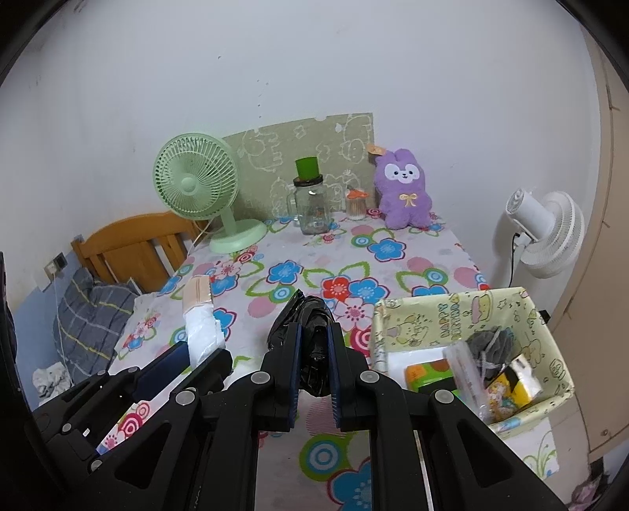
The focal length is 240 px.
larger camera distance the spot at pixel (390, 184) or the spot at pixel (252, 377) = the spot at pixel (390, 184)
the spot at pixel (112, 301) to the spot at pixel (481, 169) depth separation = 20 centimetres
dist the spot at pixel (112, 301) to the spot at pixel (390, 184) = 112 centimetres
Euclidean the spot at pixel (484, 304)–the spot at pixel (481, 169) = 59 centimetres
the spot at pixel (385, 160) range from camera = 56 centimetres
the spot at pixel (280, 409) z-depth = 7 centimetres
true distance the spot at pixel (385, 160) to the spot at pixel (280, 409) = 63 centimetres
the spot at pixel (484, 304) depth from viewpoint = 23 centimetres
